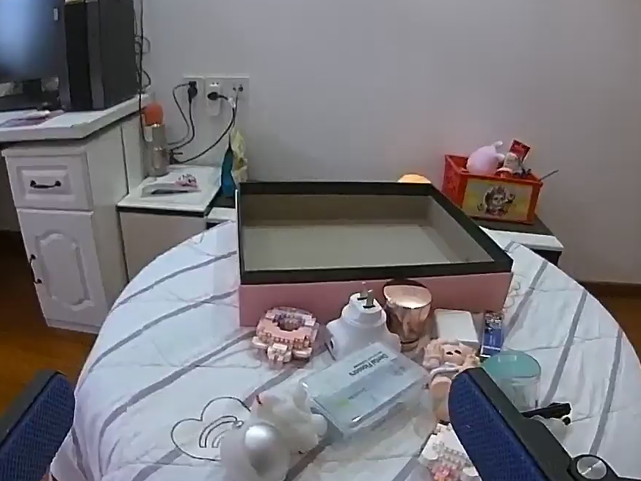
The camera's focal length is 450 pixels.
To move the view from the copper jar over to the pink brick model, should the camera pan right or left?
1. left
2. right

1

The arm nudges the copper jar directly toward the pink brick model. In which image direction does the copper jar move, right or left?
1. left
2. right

1

